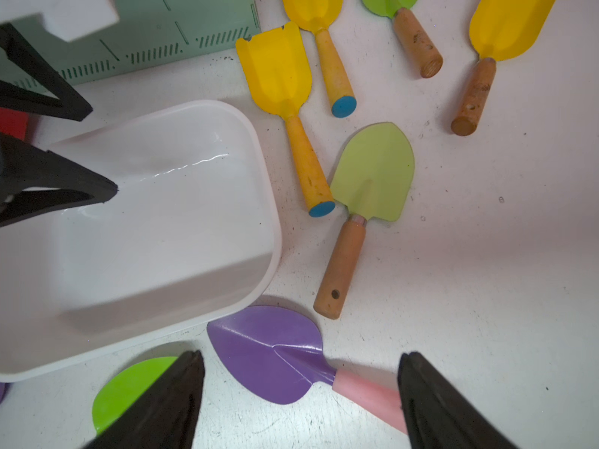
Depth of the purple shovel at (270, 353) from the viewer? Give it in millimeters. It's about 229 millimeters away.
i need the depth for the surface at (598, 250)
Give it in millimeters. Estimated at 228 millimeters.
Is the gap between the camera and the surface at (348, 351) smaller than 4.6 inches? No.
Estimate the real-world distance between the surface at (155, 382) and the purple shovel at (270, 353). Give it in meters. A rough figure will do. Estimated: 0.16 meters.
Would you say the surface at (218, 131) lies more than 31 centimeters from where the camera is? No.
